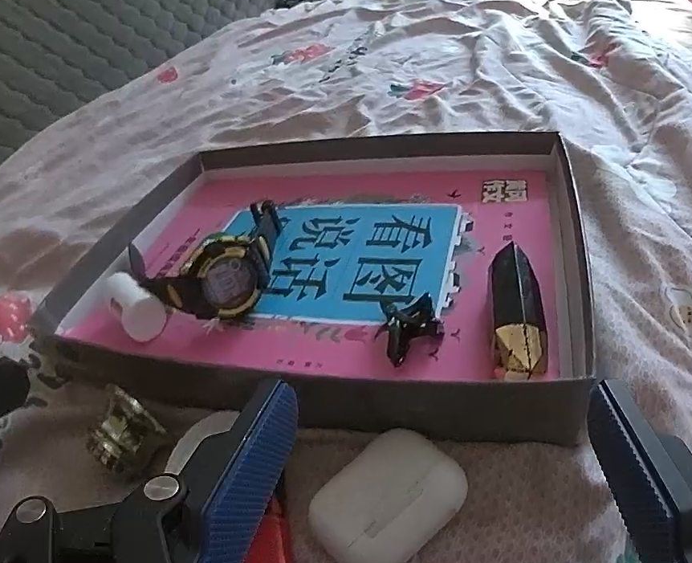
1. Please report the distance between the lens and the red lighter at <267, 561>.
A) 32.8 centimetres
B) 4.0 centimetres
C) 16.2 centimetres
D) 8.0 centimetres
C)
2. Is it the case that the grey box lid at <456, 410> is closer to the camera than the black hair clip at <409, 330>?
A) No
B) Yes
B)
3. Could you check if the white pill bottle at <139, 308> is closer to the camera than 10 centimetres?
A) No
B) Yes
A)
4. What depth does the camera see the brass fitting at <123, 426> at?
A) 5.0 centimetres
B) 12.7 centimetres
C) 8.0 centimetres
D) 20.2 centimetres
D)
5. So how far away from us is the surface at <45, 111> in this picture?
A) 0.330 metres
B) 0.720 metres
B)
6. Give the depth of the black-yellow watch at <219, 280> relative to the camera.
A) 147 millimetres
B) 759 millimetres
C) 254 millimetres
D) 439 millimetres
C)
